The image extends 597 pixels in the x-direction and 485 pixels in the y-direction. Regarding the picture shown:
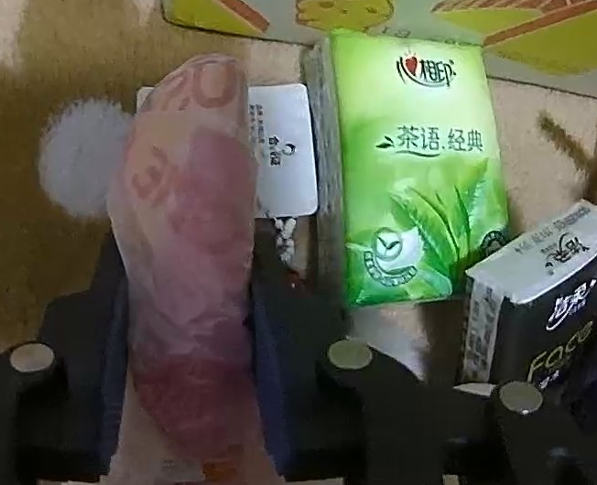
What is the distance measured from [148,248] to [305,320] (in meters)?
0.033

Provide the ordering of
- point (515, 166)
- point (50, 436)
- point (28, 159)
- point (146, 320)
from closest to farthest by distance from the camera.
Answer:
point (50, 436), point (146, 320), point (28, 159), point (515, 166)

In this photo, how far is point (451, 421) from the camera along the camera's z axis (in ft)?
0.261

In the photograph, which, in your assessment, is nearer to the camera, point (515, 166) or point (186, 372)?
point (186, 372)

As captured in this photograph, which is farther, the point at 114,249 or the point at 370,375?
the point at 114,249

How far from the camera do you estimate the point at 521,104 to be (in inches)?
7.51

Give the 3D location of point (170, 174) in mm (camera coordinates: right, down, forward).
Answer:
(-24, -13, 106)

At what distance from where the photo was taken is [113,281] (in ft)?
0.332

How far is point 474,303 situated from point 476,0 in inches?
3.02

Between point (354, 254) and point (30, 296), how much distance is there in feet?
0.275

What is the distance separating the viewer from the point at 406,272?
0.138 m

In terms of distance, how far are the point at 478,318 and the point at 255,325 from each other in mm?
62

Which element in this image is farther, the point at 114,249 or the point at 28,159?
the point at 28,159

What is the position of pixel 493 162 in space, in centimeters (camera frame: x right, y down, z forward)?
(5.5, -2.0, 15.1)

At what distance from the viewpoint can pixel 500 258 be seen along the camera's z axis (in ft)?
0.442

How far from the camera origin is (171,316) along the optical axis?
0.104 m

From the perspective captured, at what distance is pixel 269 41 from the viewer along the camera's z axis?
0.549ft

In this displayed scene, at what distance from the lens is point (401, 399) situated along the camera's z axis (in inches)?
3.08

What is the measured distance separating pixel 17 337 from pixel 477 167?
13.0cm

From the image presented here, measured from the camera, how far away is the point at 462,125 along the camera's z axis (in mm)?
149

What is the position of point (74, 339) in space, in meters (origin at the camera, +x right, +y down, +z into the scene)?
(-0.035, 0.017, 0.086)

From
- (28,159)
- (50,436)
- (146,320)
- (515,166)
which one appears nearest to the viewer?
(50,436)

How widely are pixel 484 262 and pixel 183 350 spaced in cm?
7.5
